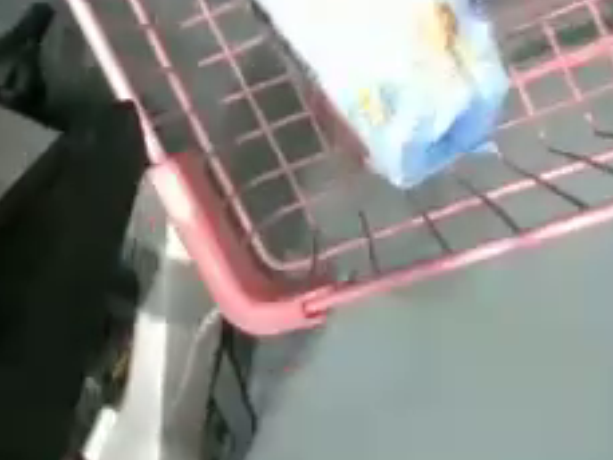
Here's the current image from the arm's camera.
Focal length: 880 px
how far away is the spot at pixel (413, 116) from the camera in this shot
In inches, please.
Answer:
13.6 in
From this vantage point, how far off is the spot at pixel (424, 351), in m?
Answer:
0.960 m
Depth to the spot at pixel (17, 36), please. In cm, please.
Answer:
96.5 cm
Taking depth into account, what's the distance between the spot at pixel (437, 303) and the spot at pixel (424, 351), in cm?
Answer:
5.7 cm
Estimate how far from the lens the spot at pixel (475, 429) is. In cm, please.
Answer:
98.1 cm
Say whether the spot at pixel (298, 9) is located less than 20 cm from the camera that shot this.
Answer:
no
